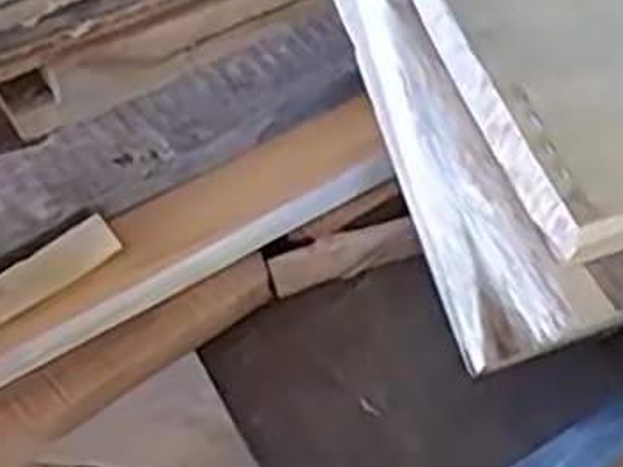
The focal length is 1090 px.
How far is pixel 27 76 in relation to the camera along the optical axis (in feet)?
4.442

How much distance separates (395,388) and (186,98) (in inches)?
6.25

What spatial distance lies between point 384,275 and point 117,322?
4.43 inches

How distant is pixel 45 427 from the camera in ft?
1.404

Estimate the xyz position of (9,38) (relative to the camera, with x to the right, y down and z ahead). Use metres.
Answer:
(-0.360, -0.234, 1.326)

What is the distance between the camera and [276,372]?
1.468 feet

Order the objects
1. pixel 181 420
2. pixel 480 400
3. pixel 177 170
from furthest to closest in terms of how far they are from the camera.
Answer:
pixel 181 420
pixel 177 170
pixel 480 400

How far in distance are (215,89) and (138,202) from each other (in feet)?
0.198

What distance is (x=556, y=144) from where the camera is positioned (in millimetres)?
394

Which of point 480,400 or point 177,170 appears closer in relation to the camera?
point 480,400

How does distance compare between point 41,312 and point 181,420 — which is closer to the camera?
point 41,312

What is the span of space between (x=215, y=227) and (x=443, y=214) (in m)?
0.097

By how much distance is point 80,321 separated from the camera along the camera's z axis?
441 mm

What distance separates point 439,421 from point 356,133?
13.4cm

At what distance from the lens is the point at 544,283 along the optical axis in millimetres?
399

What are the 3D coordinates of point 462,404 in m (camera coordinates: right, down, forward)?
(0.059, 0.066, 0.423)

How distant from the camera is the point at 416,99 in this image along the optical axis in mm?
435

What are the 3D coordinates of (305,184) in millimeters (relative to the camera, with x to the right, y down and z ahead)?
(-3, -21, 467)

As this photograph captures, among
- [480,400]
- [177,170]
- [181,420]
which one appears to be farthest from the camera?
[181,420]

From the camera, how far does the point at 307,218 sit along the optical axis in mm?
472

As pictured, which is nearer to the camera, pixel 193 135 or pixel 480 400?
pixel 480 400

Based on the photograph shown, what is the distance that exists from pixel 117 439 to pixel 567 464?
38.51 inches

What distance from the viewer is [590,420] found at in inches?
15.30
